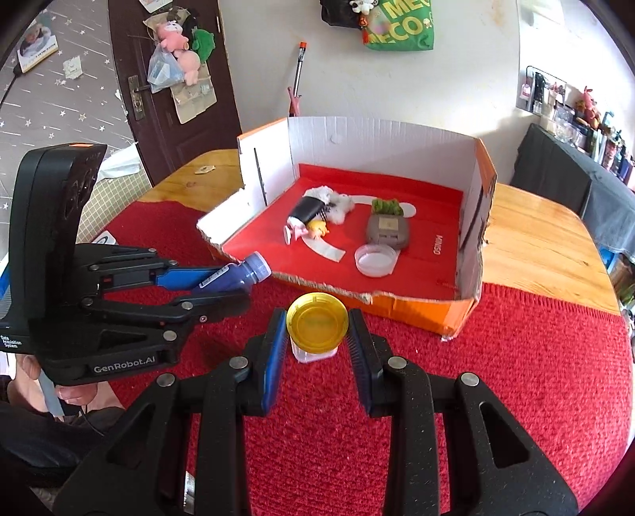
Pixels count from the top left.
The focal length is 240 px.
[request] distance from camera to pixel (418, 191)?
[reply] 30.8 centimeters.
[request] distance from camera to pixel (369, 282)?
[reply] 22.1 centimeters.
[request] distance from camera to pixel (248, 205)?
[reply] 31.6 centimeters.
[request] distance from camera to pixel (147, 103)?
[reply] 88.0 centimeters.
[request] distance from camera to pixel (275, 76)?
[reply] 120.5 centimeters.
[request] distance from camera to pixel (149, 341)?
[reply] 8.7 centimeters.
